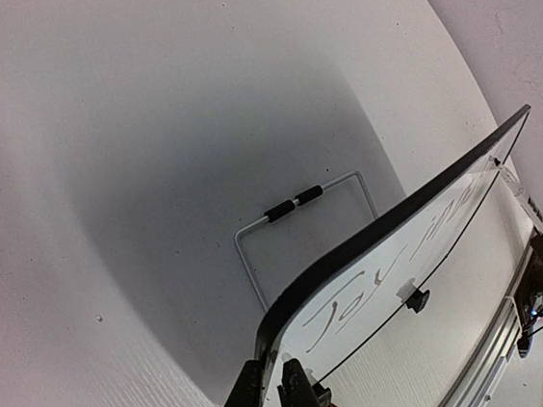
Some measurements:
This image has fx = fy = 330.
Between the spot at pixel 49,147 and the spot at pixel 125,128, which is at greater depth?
spot at pixel 125,128
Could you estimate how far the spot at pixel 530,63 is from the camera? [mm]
486
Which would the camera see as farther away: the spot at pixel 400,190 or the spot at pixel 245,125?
spot at pixel 400,190
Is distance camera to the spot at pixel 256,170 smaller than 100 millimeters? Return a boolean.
false
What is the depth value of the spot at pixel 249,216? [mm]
276
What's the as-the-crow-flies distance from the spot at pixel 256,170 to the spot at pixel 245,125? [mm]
44
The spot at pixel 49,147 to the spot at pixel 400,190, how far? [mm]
362
